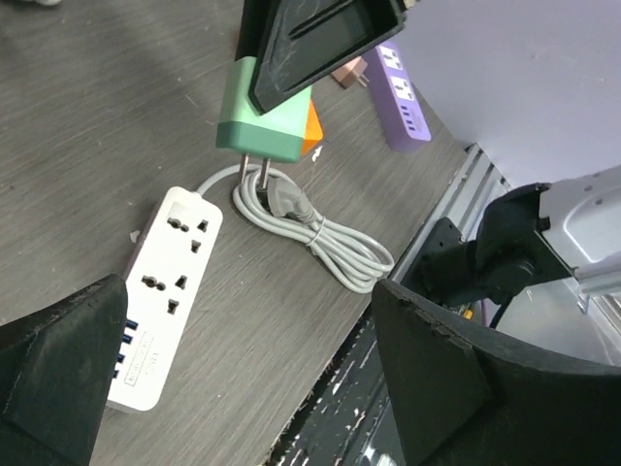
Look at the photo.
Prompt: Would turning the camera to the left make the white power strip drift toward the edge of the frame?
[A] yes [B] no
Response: B

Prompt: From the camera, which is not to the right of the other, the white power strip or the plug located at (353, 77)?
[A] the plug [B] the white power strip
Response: B

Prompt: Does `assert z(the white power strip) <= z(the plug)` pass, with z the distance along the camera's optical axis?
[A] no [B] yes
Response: B

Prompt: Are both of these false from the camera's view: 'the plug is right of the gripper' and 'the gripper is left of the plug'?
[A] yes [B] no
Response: B

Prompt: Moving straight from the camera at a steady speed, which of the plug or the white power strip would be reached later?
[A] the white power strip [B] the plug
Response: B

